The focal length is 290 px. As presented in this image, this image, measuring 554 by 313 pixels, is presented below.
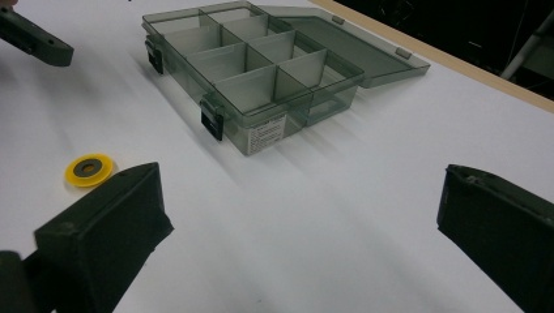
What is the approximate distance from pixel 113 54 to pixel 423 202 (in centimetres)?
34.2

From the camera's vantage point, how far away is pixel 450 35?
1.542m

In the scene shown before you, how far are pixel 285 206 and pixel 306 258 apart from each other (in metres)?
0.039

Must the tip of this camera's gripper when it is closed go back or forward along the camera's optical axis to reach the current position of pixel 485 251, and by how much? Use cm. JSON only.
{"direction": "back", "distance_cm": 3.6}

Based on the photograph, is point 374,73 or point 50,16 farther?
point 50,16

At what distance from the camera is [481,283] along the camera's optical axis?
0.172m

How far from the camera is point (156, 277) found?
15.7 centimetres

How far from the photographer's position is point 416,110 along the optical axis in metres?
0.292

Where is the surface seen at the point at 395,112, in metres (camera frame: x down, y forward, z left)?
(-0.044, 0.285, -0.119)

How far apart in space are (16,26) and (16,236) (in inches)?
5.14

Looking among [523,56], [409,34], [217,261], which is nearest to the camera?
[217,261]

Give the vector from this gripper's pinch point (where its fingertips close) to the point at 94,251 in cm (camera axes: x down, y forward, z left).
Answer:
(1.3, -5.4, 4.6)

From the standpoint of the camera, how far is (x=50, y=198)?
18.4cm

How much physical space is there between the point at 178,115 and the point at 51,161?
3.87 inches

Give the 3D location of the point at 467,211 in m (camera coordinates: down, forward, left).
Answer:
(0.016, 0.080, -0.054)

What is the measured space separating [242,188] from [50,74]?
234mm

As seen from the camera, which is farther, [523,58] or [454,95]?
[523,58]

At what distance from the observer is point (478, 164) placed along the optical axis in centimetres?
24.3

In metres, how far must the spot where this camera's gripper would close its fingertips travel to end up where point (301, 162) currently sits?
0.115

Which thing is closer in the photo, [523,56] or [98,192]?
[98,192]

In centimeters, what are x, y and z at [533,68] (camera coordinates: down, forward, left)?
(-39.0, 125.3, -114.2)

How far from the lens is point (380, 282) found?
0.546 ft

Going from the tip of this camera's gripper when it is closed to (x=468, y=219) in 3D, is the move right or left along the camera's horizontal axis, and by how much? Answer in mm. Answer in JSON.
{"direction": "right", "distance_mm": 46}

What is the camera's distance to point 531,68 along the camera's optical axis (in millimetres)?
1262

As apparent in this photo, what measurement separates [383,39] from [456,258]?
0.312 meters

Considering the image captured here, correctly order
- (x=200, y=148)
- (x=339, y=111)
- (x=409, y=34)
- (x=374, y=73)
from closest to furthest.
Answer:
1. (x=200, y=148)
2. (x=339, y=111)
3. (x=374, y=73)
4. (x=409, y=34)

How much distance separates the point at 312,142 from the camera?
244 mm
